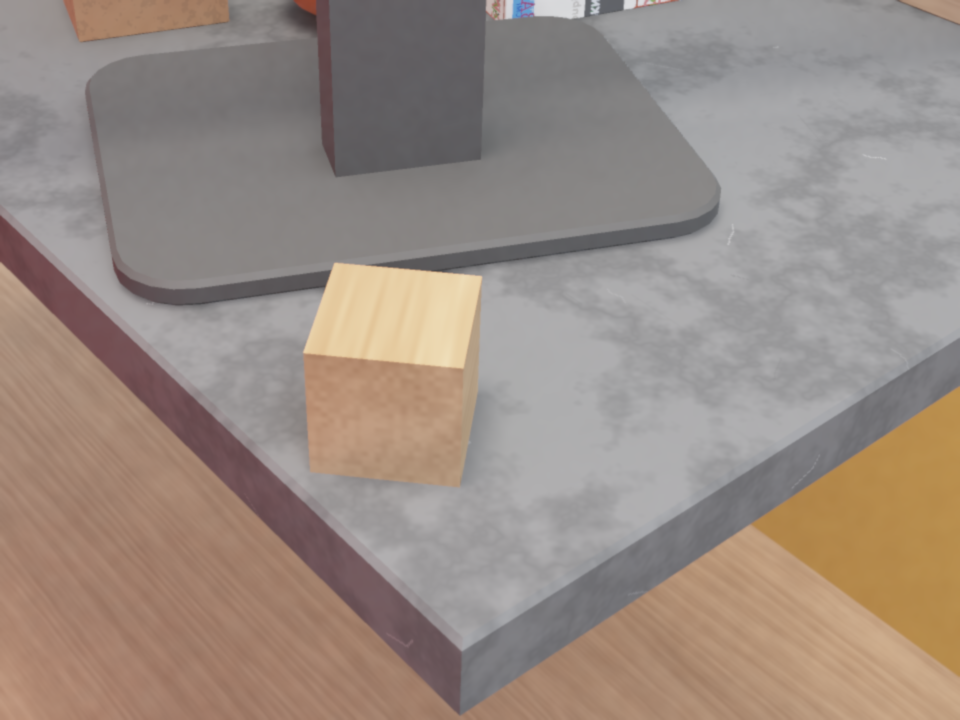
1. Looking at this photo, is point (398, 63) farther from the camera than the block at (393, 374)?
yep
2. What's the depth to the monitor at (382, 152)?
Roughly 529mm.
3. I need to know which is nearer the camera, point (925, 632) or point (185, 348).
Point (185, 348), it seems.
